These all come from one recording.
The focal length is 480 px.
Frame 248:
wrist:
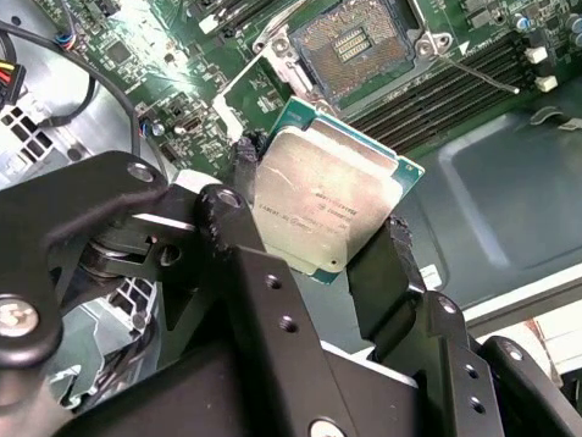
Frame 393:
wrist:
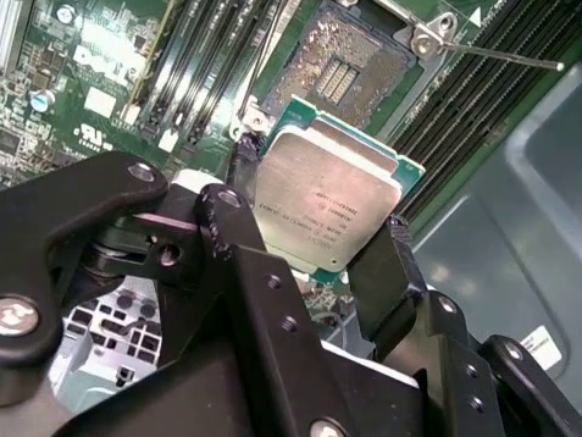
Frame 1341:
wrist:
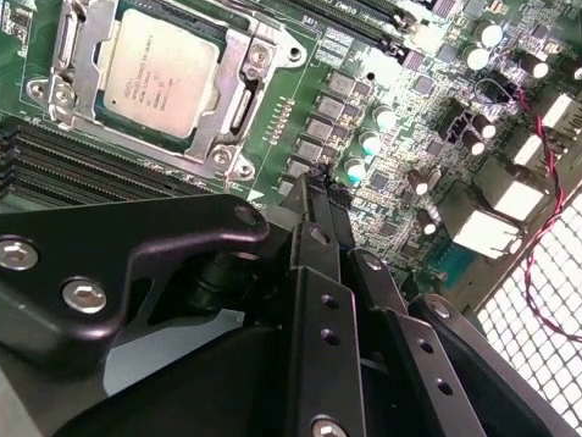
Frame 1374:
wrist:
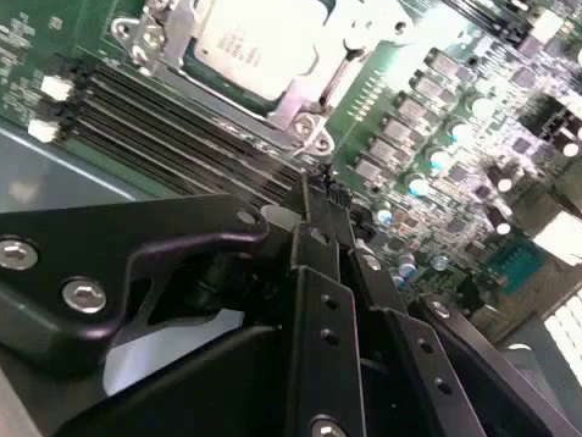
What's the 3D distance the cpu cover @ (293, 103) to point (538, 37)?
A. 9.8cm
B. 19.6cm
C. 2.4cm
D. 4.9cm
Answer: A
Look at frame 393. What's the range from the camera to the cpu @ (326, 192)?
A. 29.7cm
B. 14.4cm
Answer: B
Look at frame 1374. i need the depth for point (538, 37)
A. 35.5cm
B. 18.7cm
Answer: B
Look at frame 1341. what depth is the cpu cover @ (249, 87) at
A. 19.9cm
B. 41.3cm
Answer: A
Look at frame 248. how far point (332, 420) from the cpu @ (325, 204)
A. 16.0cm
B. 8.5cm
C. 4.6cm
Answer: B
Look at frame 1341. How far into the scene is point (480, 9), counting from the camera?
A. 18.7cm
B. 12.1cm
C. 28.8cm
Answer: A
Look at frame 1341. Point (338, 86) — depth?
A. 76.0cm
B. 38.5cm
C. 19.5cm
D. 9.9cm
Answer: C
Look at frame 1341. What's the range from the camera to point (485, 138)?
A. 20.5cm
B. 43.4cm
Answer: A
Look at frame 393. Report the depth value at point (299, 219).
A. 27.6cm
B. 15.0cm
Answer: B
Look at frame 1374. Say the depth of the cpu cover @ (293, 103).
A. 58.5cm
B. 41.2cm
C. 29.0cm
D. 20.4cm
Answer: D
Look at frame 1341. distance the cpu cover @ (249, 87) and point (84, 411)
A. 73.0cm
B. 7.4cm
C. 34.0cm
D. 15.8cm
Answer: D
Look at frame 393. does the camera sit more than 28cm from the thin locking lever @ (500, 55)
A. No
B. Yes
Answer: A
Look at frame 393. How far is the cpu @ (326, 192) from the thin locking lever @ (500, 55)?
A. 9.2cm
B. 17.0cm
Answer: A
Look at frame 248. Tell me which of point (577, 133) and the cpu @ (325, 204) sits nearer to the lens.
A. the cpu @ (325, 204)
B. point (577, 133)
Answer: A
